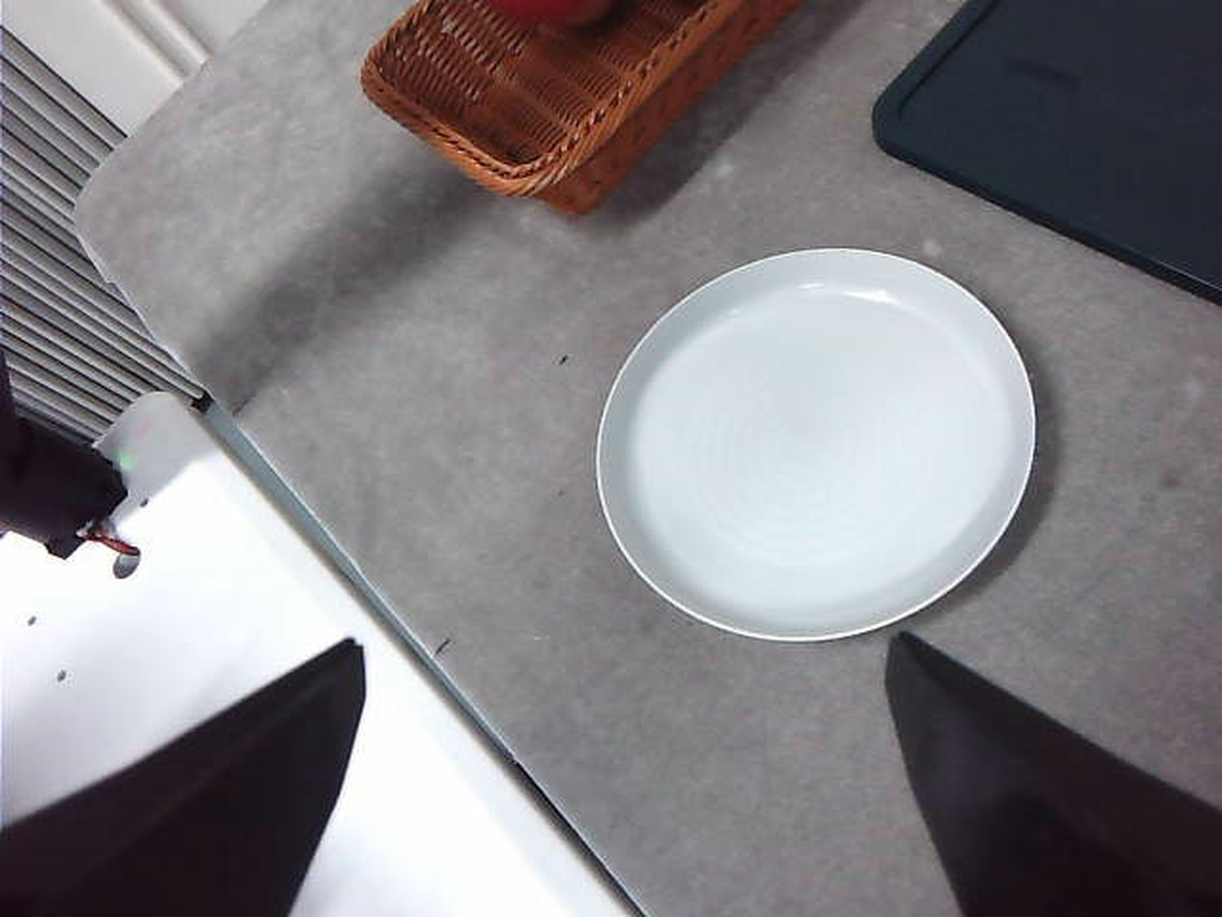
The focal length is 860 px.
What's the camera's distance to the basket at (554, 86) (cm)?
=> 53.5 centimeters
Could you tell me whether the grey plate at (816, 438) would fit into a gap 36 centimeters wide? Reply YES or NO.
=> YES
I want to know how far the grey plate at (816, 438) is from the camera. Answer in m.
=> 0.381 meters
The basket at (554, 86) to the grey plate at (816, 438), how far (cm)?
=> 29.8 centimeters
